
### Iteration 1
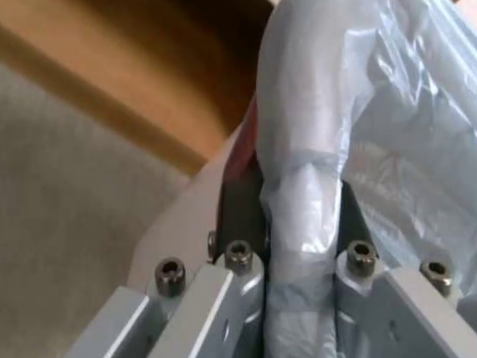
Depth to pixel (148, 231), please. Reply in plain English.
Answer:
47.1 centimetres, roughly.
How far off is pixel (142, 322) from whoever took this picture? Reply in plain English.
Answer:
I'd say 8.2 centimetres.
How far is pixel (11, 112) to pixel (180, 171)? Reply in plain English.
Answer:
Straight line: 22.2 centimetres.

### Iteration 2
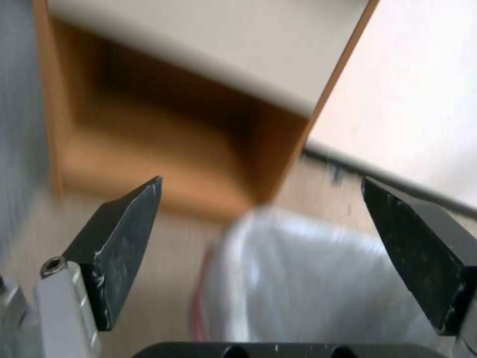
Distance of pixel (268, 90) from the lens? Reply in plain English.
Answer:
Roughly 35.8 centimetres from the viewpoint.
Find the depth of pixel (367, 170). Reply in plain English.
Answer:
About 94.1 centimetres from the camera.
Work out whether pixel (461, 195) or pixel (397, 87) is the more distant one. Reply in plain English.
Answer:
Looks like pixel (461, 195).
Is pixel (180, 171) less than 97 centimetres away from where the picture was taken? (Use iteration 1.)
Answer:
Yep.
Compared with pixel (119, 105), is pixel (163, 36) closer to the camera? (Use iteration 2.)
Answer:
Yep.
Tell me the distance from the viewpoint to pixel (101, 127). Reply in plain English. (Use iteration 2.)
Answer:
That's 44.5 centimetres.
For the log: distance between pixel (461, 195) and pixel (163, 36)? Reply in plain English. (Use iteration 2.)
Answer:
approx 134.9 centimetres
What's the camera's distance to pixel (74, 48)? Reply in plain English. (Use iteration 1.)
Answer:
Its depth is about 42.3 centimetres.
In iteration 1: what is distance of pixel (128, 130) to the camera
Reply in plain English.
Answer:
Pixel (128, 130) sits about 47.7 centimetres away.
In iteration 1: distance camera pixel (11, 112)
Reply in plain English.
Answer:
I'd estimate 42.0 centimetres.
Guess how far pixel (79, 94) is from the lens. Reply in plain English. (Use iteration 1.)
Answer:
Looks like 43.7 centimetres.
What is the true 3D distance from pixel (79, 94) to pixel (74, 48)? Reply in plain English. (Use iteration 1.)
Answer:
It comes to 4.3 centimetres.
